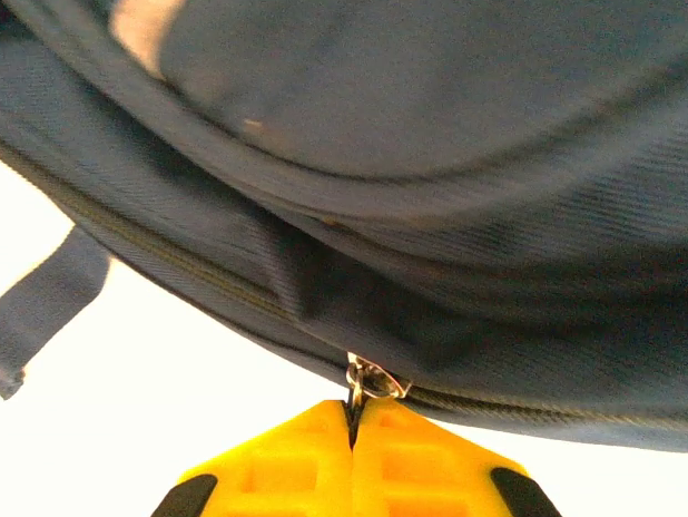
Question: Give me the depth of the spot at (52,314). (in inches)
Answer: It's roughly 6.9 inches from the lens.

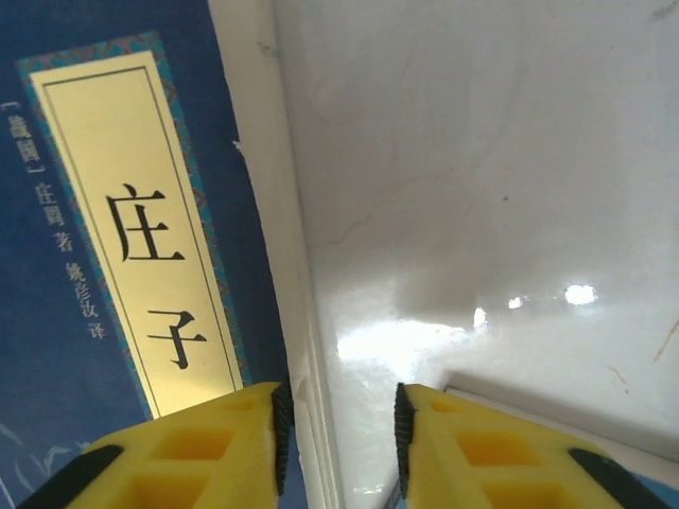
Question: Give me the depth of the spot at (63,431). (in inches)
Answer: It's roughly 5.2 inches from the lens.

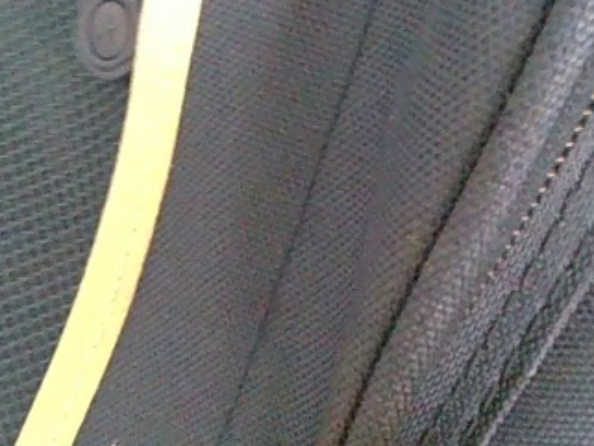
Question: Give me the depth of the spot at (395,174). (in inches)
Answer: It's roughly 3.1 inches from the lens.

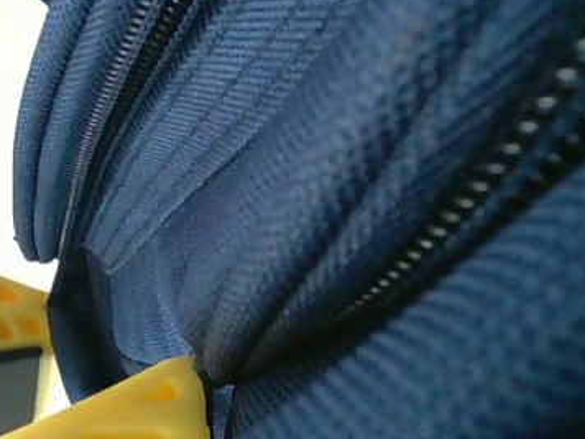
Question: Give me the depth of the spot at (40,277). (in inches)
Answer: It's roughly 16.9 inches from the lens.

